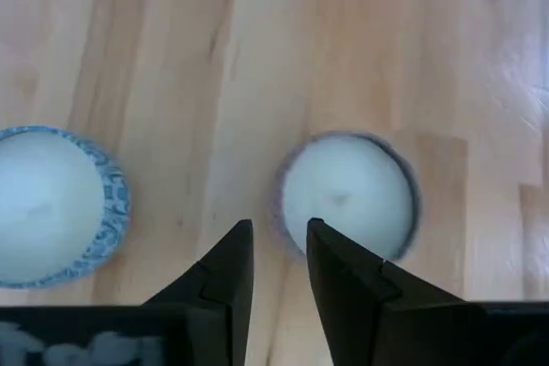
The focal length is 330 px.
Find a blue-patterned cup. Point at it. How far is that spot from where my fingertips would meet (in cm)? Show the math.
Where the fingertips would meet: pixel (288, 238), depth ≈ 10.9 cm
Blue-patterned cup: pixel (113, 227), depth ≈ 12.6 cm
Ahead = object depth - fingertip depth = 12.6 - 10.9 = 1.7 cm
Right of the fingertips ≈ -6.5 cm
Down from the fingertips ≈ -0.1 cm
Total distance = √(ahead² + right² + down²) = √(1.7² + (-6.5)² + (-0.1)²) = 6.7 cm
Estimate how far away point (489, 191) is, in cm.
17.4
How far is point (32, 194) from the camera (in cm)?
12.3
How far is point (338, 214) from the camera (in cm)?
13.5
